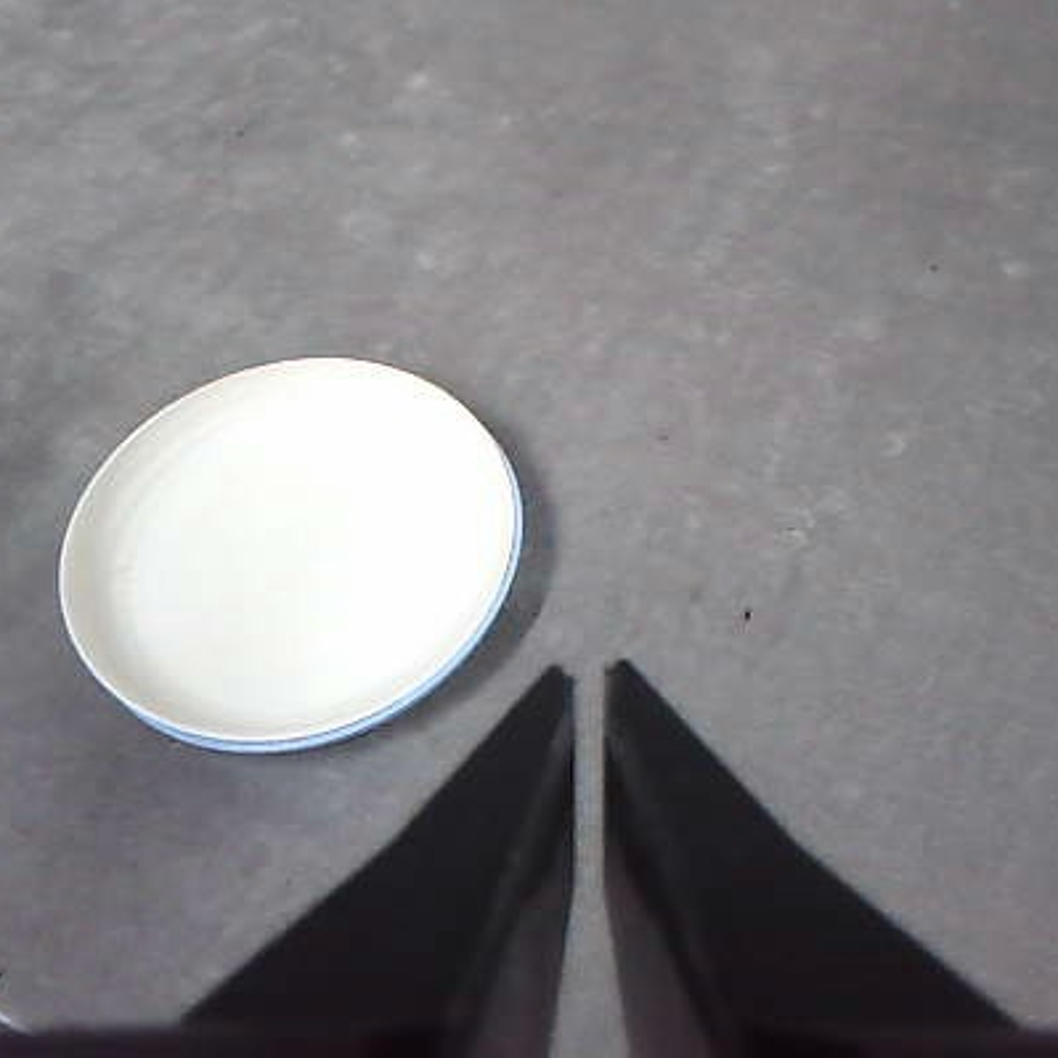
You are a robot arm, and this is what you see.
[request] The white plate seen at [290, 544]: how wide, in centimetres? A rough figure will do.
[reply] I'd say 20 centimetres.
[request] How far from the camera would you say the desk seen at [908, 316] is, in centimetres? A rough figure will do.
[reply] 62 centimetres from the camera.
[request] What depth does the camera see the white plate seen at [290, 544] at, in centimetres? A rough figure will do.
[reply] Depth: 56 centimetres.
